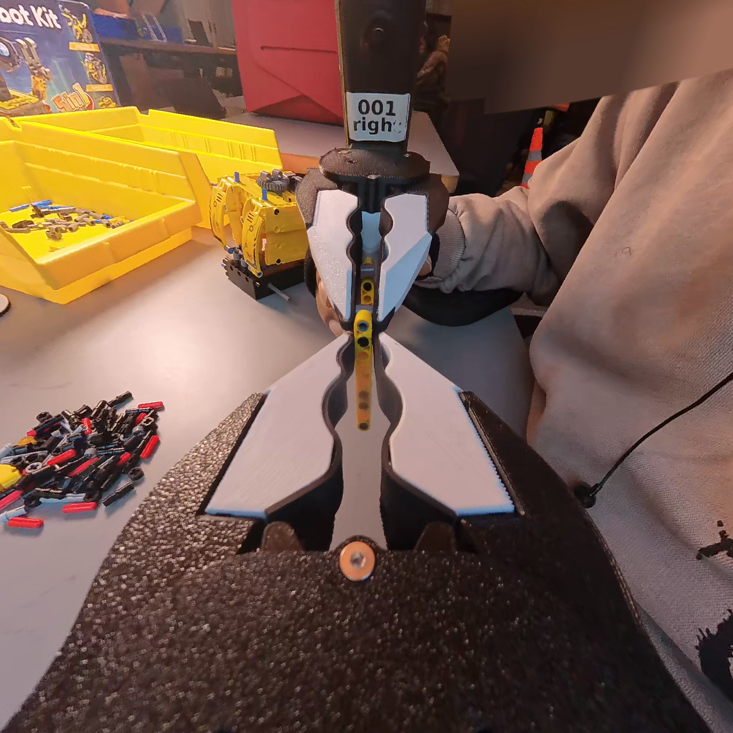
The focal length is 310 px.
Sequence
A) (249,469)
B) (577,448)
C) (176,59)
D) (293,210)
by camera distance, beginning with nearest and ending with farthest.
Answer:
1. (249,469)
2. (577,448)
3. (293,210)
4. (176,59)

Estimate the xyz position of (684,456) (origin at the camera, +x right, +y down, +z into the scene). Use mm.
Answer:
(151, 43, 146)

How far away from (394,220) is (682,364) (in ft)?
0.533

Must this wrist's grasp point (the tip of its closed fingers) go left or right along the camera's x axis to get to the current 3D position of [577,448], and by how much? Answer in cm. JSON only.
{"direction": "right", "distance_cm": 13.5}

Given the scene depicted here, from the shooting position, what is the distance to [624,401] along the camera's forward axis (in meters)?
0.179

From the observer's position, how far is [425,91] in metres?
2.514

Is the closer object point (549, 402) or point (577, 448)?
point (577, 448)

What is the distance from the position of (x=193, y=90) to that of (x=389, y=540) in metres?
1.202

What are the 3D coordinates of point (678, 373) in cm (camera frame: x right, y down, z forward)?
(15.7, 0.4, 15.5)

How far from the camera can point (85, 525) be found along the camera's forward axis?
0.580ft

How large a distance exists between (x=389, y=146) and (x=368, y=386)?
0.590ft

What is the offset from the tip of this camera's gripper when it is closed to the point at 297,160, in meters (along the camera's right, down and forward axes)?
(-0.131, -0.380, 0.437)

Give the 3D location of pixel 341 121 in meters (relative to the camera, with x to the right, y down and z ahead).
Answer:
(-0.070, -0.687, 0.863)

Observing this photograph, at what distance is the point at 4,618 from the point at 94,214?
19.93 inches

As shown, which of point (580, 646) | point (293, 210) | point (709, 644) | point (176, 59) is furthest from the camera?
point (176, 59)

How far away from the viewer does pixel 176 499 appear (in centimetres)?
6.6

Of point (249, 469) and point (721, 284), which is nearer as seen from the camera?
point (249, 469)

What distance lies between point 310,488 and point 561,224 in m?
0.345

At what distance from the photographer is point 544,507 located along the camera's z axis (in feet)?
0.212

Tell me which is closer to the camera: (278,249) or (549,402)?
(549,402)

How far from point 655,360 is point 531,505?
0.161 metres

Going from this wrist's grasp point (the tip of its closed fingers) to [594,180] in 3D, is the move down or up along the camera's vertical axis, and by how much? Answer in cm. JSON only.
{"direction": "up", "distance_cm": 14.4}

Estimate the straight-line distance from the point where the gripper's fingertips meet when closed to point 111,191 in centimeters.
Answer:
50.5

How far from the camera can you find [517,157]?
7.882 feet

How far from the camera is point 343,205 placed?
0.576 feet

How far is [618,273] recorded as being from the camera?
19.6 cm

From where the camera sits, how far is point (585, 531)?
0.060m
